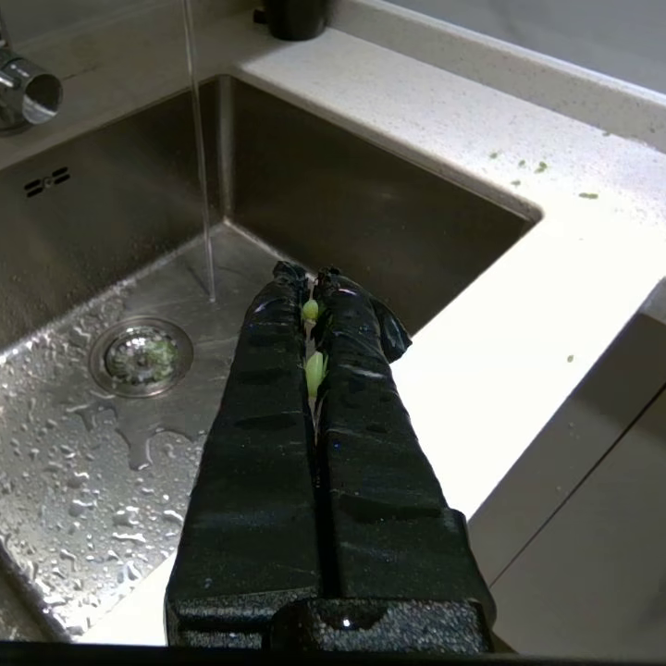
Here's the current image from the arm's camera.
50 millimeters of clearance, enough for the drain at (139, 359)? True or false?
false
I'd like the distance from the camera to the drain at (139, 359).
The drain at (139, 359) sits about 0.664 meters away.
